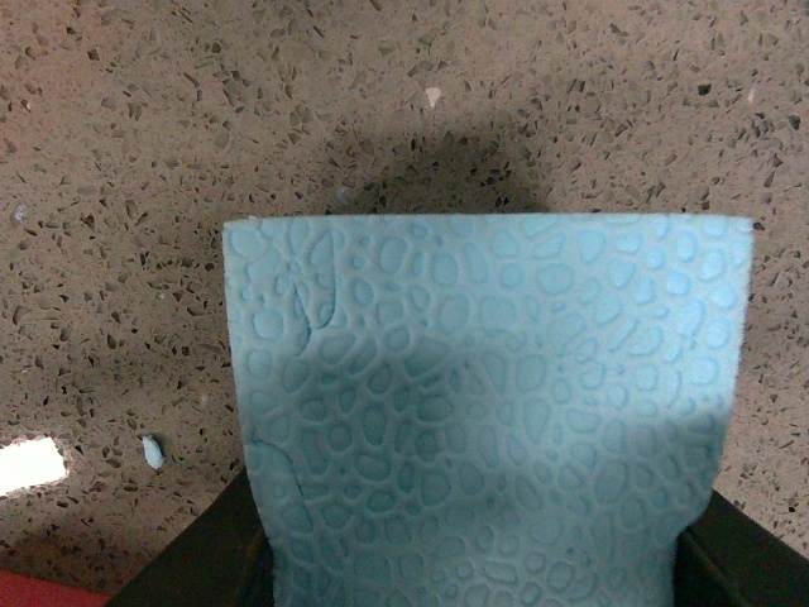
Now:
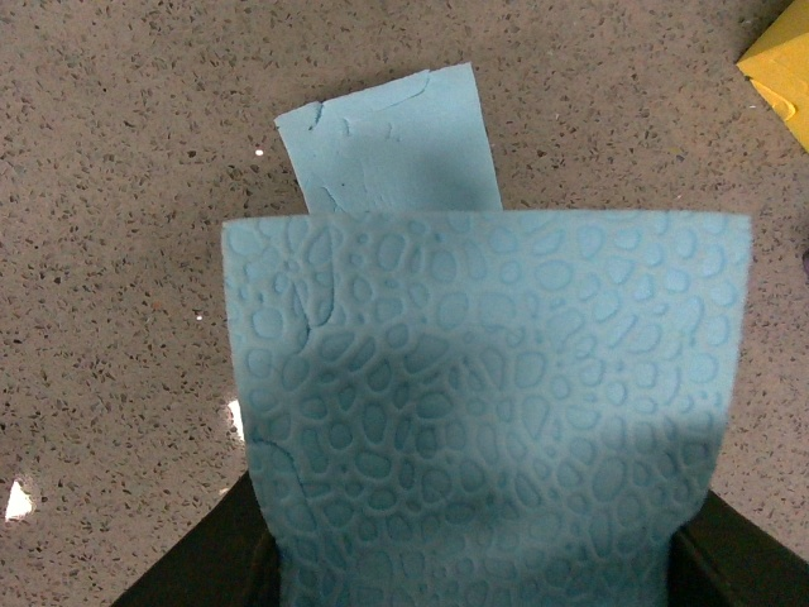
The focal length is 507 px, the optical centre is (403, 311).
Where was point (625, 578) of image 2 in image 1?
on the gripper
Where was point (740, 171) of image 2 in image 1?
out of view
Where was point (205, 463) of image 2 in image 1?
hidden
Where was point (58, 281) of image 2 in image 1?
hidden
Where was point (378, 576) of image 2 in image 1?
moved
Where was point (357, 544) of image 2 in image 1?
moved
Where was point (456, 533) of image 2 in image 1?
moved
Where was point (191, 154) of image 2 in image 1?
[706, 90]
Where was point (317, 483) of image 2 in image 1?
on the gripper
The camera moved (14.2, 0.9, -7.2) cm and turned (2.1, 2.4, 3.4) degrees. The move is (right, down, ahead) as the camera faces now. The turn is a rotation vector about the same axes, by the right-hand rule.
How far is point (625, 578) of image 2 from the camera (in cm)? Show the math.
In image 1: it moves with the camera, so can't triangulate
Depth by eye ~ 6.4 cm
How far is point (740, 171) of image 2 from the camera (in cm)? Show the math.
In image 1: out of view, so can't triangulate
Depth by eye ~ 21.8 cm
